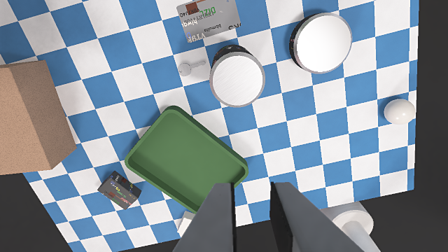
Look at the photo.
Move the end effector until it points at the key — how far in each direction, sideways and vertical? Answer in a sentence.
You'd go 0.07 m to the left and 0.04 m up.

Would you say the card is left or right of the gripper? Answer in a sentence.
The answer is left.

Ignoring left-right and up-down, how far ahead of the fingers along the gripper's pointing direction is the ball? Tell me briefly.
Roughly 0.30 m.

What's the left-right and up-down distance between where the gripper is pointing and the can near (236, 76)? Reply in plain English.
0.00 m to the left and 0.03 m up to line up with the can near (236, 76).

Gripper needs to go left or right to reach the tray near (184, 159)? Tell me briefly.
Left, no doubt.

What about the box near (31, 120), within 0.5 m of the jaw tips? Answer yes or no.
yes

How far laterally do the gripper fingers have to travel to be aligned with the ball? Tell me briefly.
0.26 m to the right, more or less.

Going 0.7 m along the direction the fingers point: short of the key still? Answer yes or no.
no

